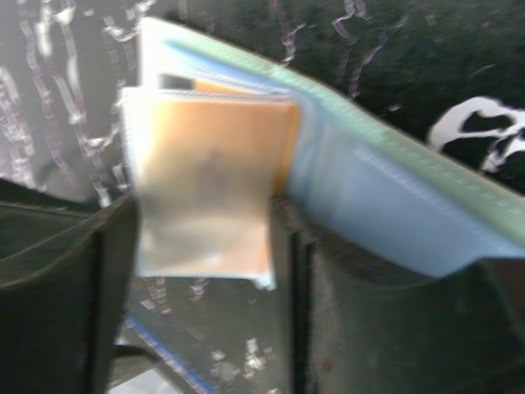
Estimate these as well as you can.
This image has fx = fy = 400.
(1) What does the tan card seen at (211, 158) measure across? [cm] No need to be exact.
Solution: 5 cm
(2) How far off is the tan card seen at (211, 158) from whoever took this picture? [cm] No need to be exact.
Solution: 13 cm
